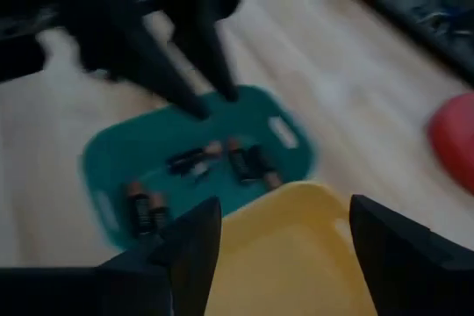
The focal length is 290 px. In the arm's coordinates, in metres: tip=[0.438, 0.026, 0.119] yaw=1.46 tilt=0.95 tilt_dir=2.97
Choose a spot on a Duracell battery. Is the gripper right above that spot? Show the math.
Duracell battery: at (142, 224)
Going straight down, the gripper lands at: (254, 277)
Gap right in the picture ≈ -0.086 m
Gap up in the picture ≈ 0.034 m
Picture right, in the arm's axes = (cos(yaw), sin(yaw)) = (cos(1.46), sin(1.46)) = (0.111, 0.994)
Picture up, in the arm's axes = (-sin(yaw), cos(yaw)) = (-0.994, 0.111)
Move = gap right * picture right + gap up * picture up = -0.086 * (0.111, 0.994) + 0.034 * (-0.994, 0.111) = (-0.043, -0.082) m
Target = tip + move = (0.438, 0.026) + (-0.043, -0.082) = (0.395, -0.056) m
Distance to move = sqrt((-0.043)^2 + (-0.082)^2) = 0.093 m
Lined up (within 0.02 m)? 0.093 >= 0.02, so no
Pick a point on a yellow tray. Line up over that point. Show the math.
Yellow tray: at (289, 272)
Going straight down, the gripper lands at: (254, 277)
Gap right in the picture ≈ 0.027 m
Gap up in the picture ≈ 0.004 m
Picture right, in the arm's axes = (cos(yaw), sin(yaw)) = (cos(1.46), sin(1.46)) = (0.111, 0.994)
Picture up, in the arm's axes = (-sin(yaw), cos(yaw)) = (-0.994, 0.111)
Move = gap right * picture right + gap up * picture up = 0.027 * (0.111, 0.994) + 0.004 * (-0.994, 0.111) = (-0.001, 0.027) m
Target = tip + move = (0.438, 0.026) + (-0.001, 0.027) = (0.437, 0.053) m
Distance to move = sqrt((-0.001)^2 + 0.027^2) = 0.027 m
Lined up before moving (within 0.02 m)? 0.027 >= 0.02, so no
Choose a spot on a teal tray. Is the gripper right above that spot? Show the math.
Teal tray: at (126, 153)
Going straight down, the gripper lands at: (254, 277)
Gap right in the picture ≈ -0.103 m
Gap up in the picture ≈ 0.082 m
Picture right, in the arm's axes = (cos(yaw), sin(yaw)) = (cos(1.46), sin(1.46)) = (0.111, 0.994)
Picture up, in the arm's axes = (-sin(yaw), cos(yaw)) = (-0.994, 0.111)
Move = gap right * picture right + gap up * picture up = -0.103 * (0.111, 0.994) + 0.082 * (-0.994, 0.111) = (-0.093, -0.093) m
Target = tip + move = (0.438, 0.026) + (-0.093, -0.093) = (0.345, -0.067) m
Distance to move = sqrt((-0.093)^2 + (-0.093)^2) = 0.132 m
Lined up (within 0.02 m)? 0.132 >= 0.02, so no
